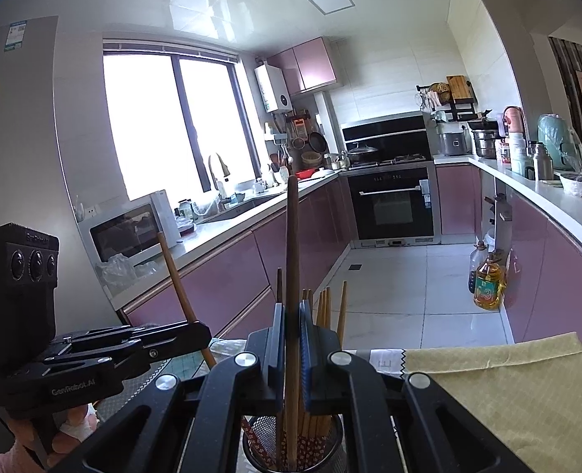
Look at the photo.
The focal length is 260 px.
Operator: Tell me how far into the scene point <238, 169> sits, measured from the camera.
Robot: It's 225.6 cm away.
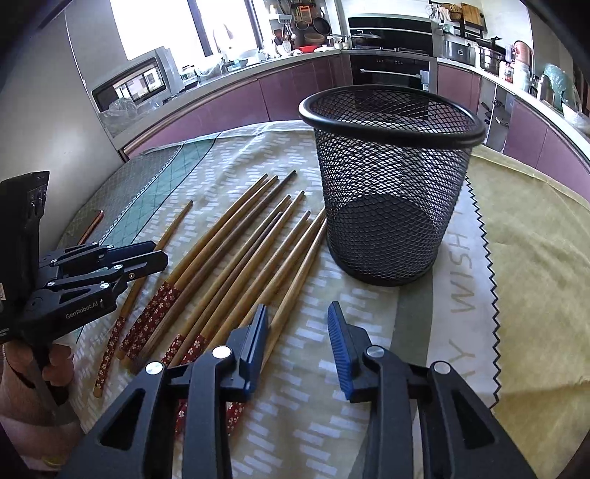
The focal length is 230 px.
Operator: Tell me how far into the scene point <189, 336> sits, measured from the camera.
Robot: It's 12.9 cm away.
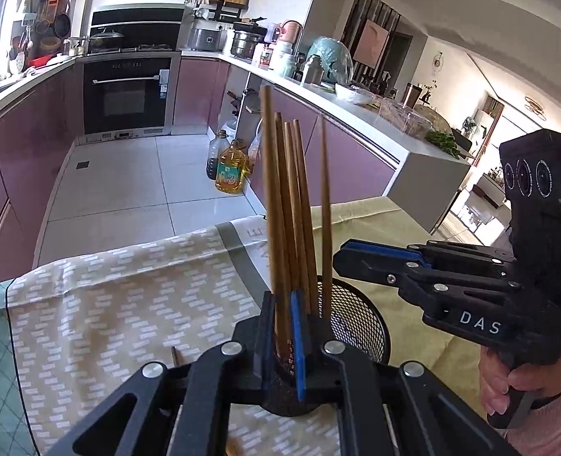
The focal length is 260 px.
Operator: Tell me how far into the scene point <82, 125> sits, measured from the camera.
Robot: It's 154.6 cm away.
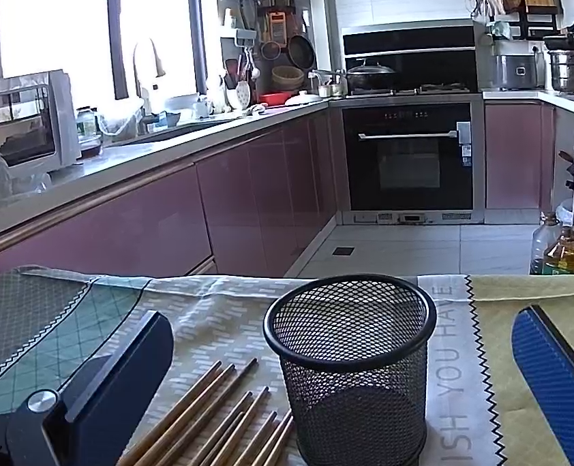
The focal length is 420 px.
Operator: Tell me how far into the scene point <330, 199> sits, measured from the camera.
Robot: It's 259.2 cm away.
